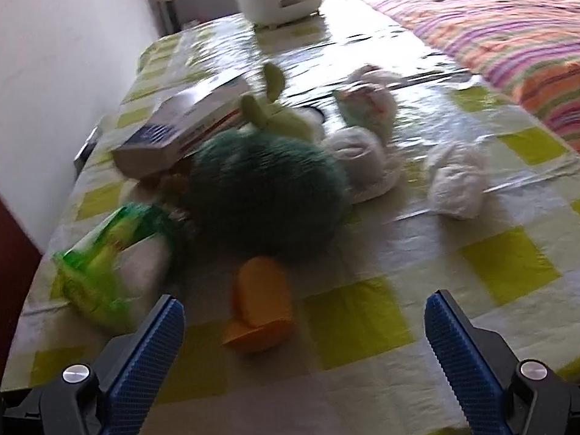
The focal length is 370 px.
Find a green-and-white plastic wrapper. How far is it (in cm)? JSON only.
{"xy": [116, 265], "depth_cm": 22.5}
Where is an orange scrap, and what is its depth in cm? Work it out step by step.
Location: (258, 310)
Edges: (231, 301), (293, 313)
Span in pixels = sqrt((293 - 231)^2 + (313 - 301)^2) = 63 px
Actual span: about 3.8 cm
Distance = focal length * actual span / span in pixels = 370 * 3.8 / 63 = 22.3 cm
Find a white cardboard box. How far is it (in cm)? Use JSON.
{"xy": [176, 125], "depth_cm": 25.7}
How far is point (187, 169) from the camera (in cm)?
26.3
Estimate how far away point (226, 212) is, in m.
0.227
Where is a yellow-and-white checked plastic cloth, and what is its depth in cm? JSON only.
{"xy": [505, 265], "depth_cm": 22.4}
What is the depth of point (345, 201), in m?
0.244
